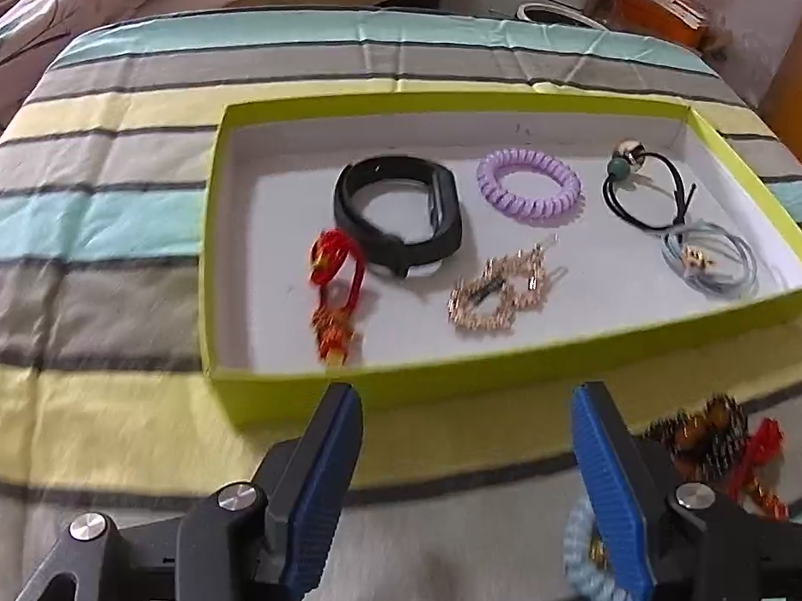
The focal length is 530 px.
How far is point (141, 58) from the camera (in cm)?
30.1
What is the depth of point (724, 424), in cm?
17.2
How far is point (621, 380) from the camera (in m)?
0.200
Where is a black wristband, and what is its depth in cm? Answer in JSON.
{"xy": [388, 251], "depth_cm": 20.3}
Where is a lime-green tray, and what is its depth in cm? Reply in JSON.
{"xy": [250, 394], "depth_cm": 14.3}
